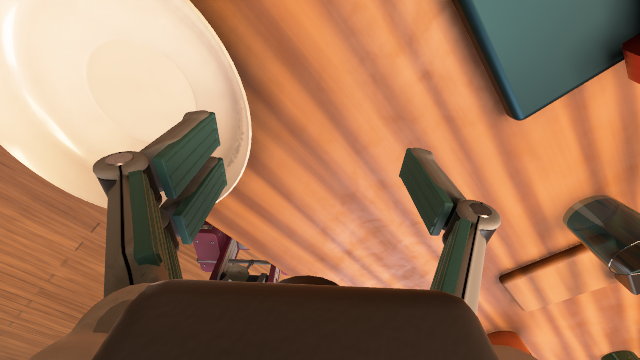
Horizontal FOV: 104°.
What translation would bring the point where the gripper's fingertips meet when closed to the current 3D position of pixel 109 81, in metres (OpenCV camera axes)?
(-0.203, -0.088, 0.113)

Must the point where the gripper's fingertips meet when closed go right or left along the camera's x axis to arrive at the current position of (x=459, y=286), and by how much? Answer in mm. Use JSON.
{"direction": "right", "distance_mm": 41}

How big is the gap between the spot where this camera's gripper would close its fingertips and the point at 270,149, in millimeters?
173

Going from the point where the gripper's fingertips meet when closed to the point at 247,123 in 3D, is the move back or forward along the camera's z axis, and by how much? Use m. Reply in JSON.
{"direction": "forward", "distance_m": 0.086}

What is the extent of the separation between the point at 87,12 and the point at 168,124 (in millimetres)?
105

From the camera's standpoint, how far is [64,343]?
0.04 metres

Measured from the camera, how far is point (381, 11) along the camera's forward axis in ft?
0.72

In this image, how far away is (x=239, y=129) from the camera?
0.25 metres

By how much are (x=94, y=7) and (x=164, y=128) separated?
110mm

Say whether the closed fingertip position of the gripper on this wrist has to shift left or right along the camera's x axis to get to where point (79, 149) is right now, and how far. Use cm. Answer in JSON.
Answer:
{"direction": "left", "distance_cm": 25.7}

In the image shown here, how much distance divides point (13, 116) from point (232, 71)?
0.22 m

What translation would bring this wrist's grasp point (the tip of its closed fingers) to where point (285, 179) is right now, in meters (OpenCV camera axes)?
(-0.040, 0.008, 0.185)

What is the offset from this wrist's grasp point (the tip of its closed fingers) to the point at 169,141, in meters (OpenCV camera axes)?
(-0.053, -0.006, -0.038)

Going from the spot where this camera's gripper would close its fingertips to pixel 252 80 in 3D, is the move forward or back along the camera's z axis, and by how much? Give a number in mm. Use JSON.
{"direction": "forward", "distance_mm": 119}

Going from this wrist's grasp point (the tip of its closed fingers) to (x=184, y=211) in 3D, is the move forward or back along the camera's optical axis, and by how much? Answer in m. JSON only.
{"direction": "back", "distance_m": 0.030}

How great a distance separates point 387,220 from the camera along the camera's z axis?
1.166 feet

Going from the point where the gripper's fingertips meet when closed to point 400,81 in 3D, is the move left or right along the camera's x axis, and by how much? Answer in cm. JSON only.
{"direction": "right", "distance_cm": 8.4}

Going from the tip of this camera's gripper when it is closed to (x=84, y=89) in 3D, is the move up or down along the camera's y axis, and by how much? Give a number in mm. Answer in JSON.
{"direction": "up", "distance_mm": 81}

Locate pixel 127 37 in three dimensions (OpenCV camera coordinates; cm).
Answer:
(-17.2, -12.7, 22.4)

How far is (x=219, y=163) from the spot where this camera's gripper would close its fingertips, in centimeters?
5.1
